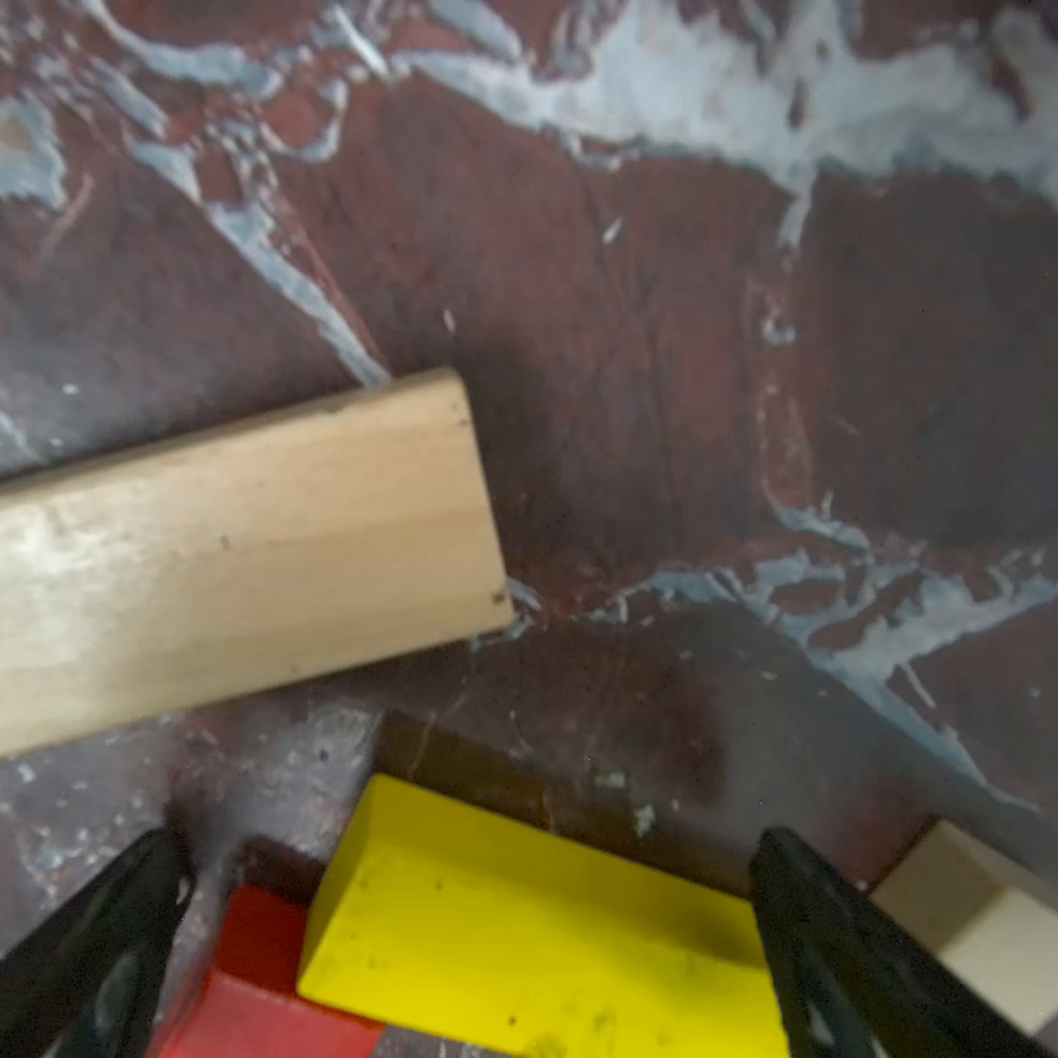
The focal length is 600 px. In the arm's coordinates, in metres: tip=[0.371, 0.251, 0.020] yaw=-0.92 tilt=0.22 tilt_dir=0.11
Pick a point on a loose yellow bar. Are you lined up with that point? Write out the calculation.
Loose yellow bar: at (536, 934)
Going straight down, the gripper lands at: (467, 858)
Offset right in the image ≈ 0.010 m
Offset up in the image ≈ -0.006 m
Image right, in the arm's axes = (cos(yaw), sin(yaw)) = (cos(-0.92), sin(-0.92)) = (0.606, -0.796)
Image up, in the arm's axes = (-sin(yaw), cos(yaw)) = (0.796, 0.606)
Move = offset right × image right + offset up × image up = 0.010 × (0.606, -0.796) + (-0.006) × (0.796, 0.606) = (0.001, -0.012) m
New position = tip + move = (0.371, 0.251) + (0.001, -0.012) = (0.372, 0.239) m
Distance to move = √(0.001² + (-0.012)²) = 0.012 m
Lined up (within 0.02 m)? 0.012 < 0.02, so yes
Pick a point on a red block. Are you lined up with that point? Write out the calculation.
Red block: at (264, 998)
Going straight down, the gripper lands at: (467, 858)
Offset right in the image ≈ -0.031 m
Offset up in the image ≈ -0.014 m
Image right, in the arm's axes = (cos(yaw), sin(yaw)) = (cos(-0.92), sin(-0.92)) = (0.606, -0.796)
Image up, in the arm's axes = (-sin(yaw), cos(yaw)) = (0.796, 0.606)
Move = offset right × image right + offset up × image up = -0.031 × (0.606, -0.796) + (-0.014) × (0.796, 0.606) = (-0.030, 0.016) m
New position = tip + move = (0.371, 0.251) + (-0.030, 0.016) = (0.341, 0.267) m
Distance to move = √((-0.030)² + 0.016²) = 0.034 m
Lined up (within 0.02 m)? 0.034 ≥ 0.02, so no
